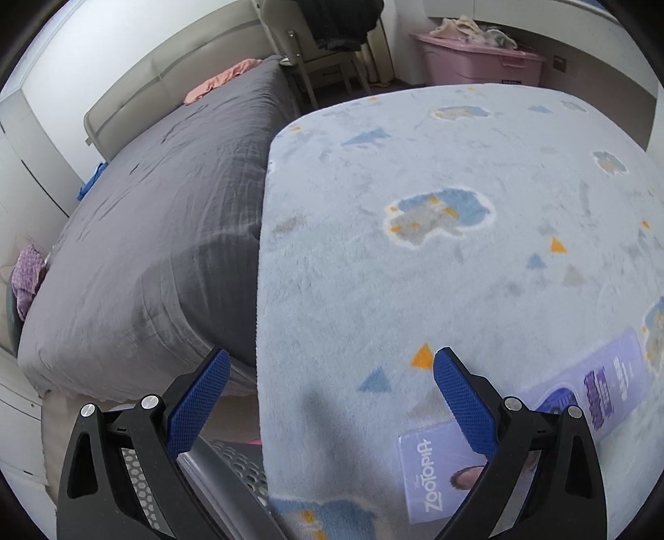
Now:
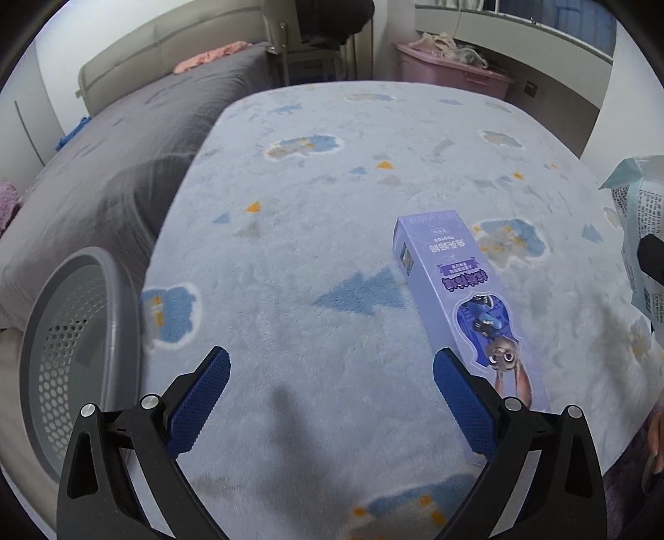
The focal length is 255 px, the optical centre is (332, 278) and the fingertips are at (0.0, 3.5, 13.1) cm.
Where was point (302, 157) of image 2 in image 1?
[452, 239]
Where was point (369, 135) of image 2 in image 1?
[511, 185]
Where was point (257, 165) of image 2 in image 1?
[384, 256]
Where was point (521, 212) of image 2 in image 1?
[661, 283]
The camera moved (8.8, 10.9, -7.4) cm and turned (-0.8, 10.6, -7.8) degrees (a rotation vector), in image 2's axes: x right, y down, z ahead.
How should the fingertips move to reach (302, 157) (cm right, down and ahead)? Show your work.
Same point in image 1: (452, 239)
Lens distortion: too large to triangulate
Depth by eye ≈ 25.0 cm
Right of the camera ≈ -3.3 cm
Down from the camera ≈ -12.9 cm
Offset = (right, down, depth) − fingertips = (-3.3, -12.9, 25.0) − (0.0, 3.5, 13.1) = (-3.3, -16.4, 11.9) cm
Would the fingertips close on that exact spot? no
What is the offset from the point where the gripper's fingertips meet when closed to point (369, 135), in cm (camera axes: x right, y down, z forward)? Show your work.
Same point in image 1: (511, 185)
Lens distortion: too large to triangulate
Depth by eye ≈ 27.2 cm
Right of the camera ≈ 4.5 cm
Down from the camera ≈ -17.2 cm
Offset = (right, down, depth) − fingertips = (4.5, -17.2, 27.2) − (0.0, 3.5, 13.1) = (4.5, -20.7, 14.1) cm
Would the fingertips close on that exact spot? no
